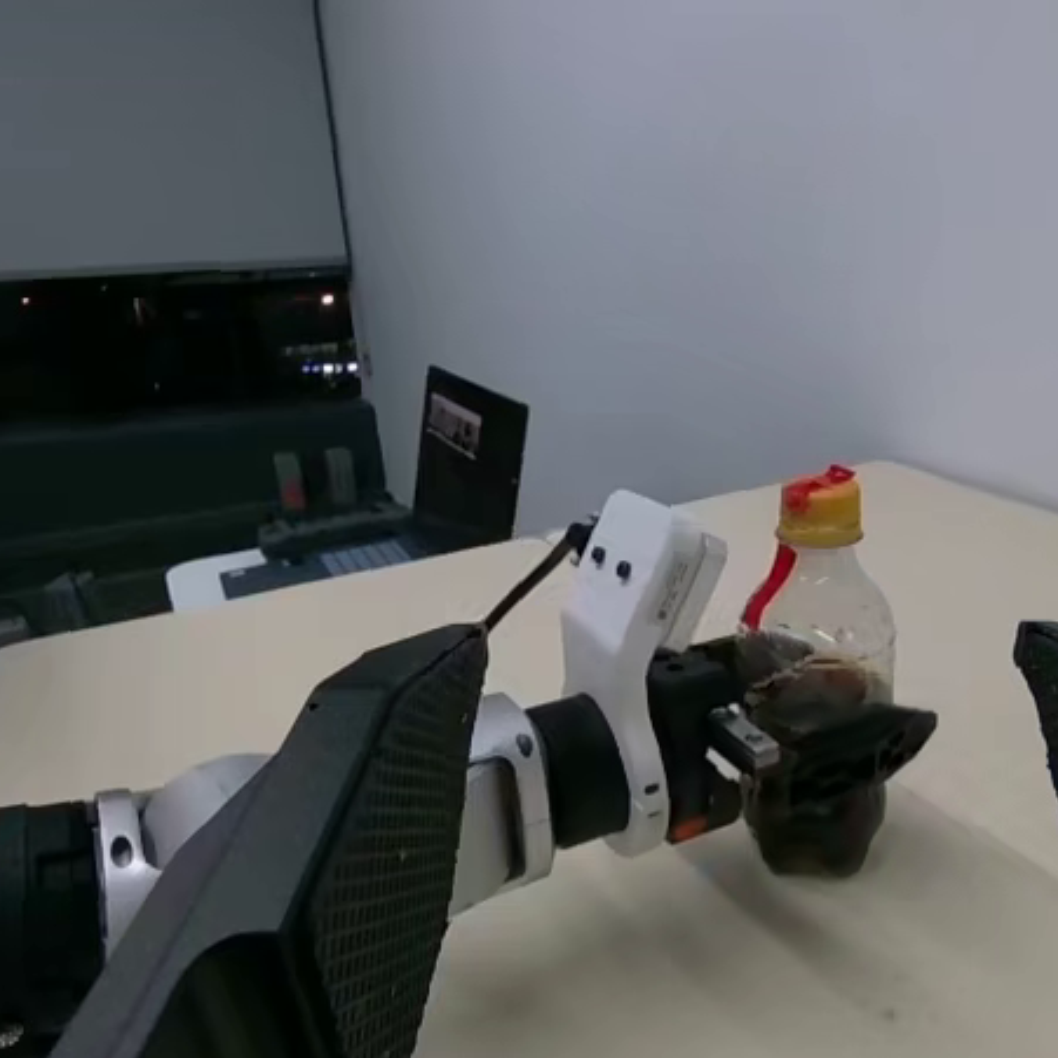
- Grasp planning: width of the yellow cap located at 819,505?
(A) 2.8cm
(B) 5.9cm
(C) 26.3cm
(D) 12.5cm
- A
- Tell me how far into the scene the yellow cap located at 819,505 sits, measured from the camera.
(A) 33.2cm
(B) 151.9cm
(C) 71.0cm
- A
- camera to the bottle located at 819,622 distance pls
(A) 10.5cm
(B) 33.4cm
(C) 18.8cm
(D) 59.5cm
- B
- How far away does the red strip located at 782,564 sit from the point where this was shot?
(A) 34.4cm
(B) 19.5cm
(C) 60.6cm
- A
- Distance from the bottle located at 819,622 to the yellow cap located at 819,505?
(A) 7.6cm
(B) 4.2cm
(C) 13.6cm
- B
